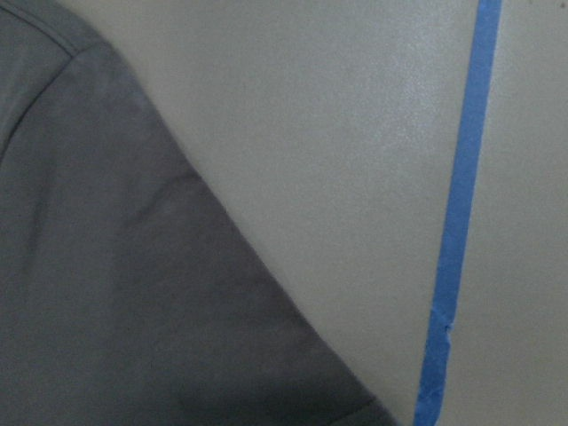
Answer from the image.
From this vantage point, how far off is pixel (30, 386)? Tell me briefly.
Pixel (30, 386) is at a depth of 0.170 m.
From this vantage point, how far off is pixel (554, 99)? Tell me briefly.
Pixel (554, 99) is at a depth of 0.177 m.
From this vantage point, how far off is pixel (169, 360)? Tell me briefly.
Pixel (169, 360) is at a depth of 0.170 m.
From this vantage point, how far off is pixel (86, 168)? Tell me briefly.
Pixel (86, 168) is at a depth of 0.181 m.
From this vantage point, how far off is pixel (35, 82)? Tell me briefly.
Pixel (35, 82) is at a depth of 0.187 m.
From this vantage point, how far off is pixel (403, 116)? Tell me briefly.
Pixel (403, 116) is at a depth of 0.178 m.
